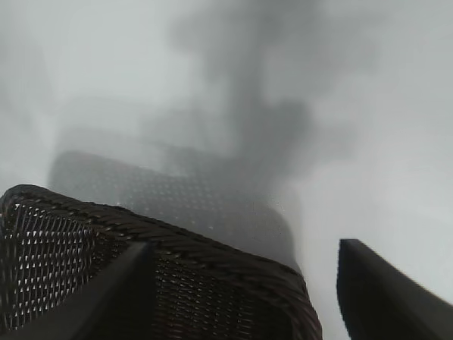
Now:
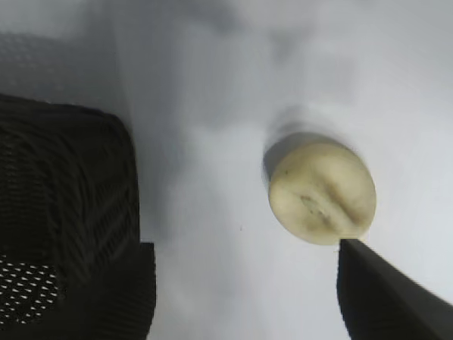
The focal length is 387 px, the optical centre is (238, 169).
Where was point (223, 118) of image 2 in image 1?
hidden
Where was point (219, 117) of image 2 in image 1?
hidden
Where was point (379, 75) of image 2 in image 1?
out of view
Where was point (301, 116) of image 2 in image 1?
out of view
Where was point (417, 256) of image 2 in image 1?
out of view
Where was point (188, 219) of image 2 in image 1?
out of view
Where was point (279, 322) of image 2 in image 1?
out of view
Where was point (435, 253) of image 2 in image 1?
out of view
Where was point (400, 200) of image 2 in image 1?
out of view
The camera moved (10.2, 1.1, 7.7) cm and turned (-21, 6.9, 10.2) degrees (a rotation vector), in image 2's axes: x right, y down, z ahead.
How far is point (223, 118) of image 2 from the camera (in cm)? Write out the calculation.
Same point in image 1: hidden, so can't triangulate
Estimated depth ~ 25.9 cm
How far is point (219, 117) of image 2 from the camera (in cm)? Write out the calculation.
Same point in image 1: hidden, so can't triangulate
Estimated depth ~ 25.9 cm
